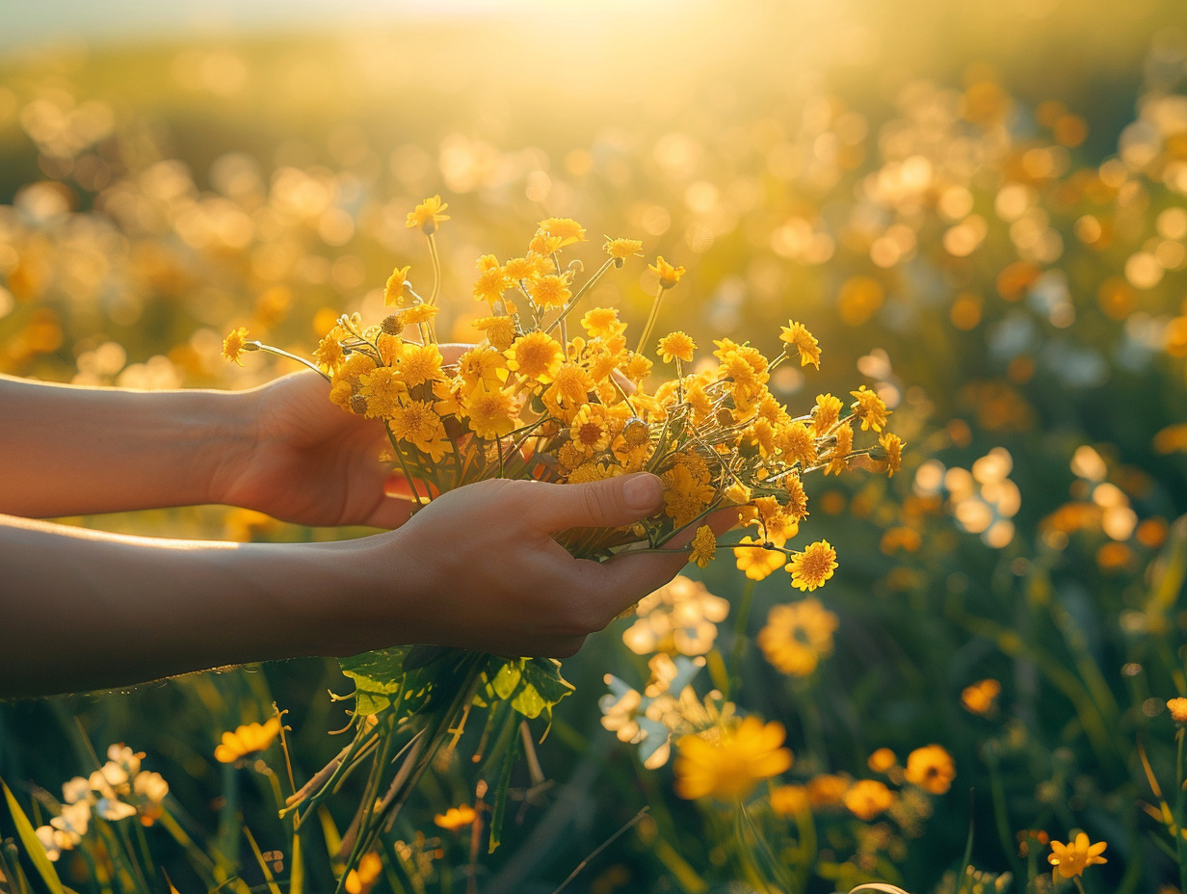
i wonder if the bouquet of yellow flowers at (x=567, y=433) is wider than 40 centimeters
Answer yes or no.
No.
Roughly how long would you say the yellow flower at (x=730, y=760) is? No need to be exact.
4 centimeters.
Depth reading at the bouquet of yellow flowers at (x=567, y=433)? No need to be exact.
59 centimeters.
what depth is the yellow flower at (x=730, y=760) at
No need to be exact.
44 centimeters.
